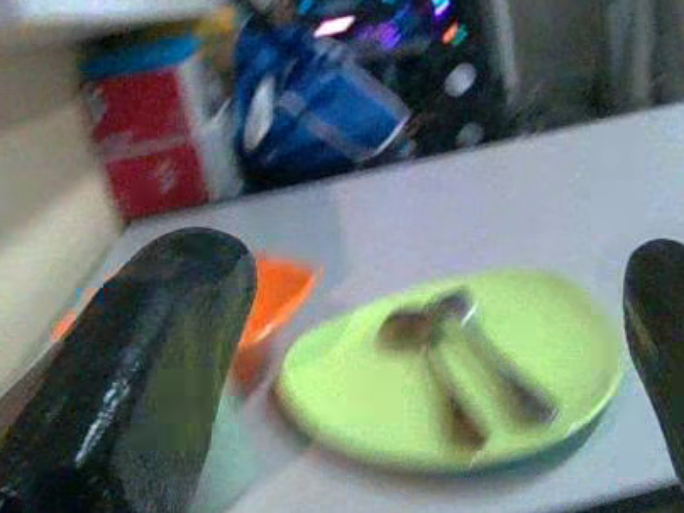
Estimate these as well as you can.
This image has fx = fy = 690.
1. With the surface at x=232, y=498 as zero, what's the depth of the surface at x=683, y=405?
-31.3 cm
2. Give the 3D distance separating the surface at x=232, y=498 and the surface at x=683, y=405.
34.8 cm
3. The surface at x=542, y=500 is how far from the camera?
35.2 cm
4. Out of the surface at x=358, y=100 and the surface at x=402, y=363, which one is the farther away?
The surface at x=358, y=100
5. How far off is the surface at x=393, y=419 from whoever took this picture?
42.7 cm
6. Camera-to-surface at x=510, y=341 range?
46.7 cm
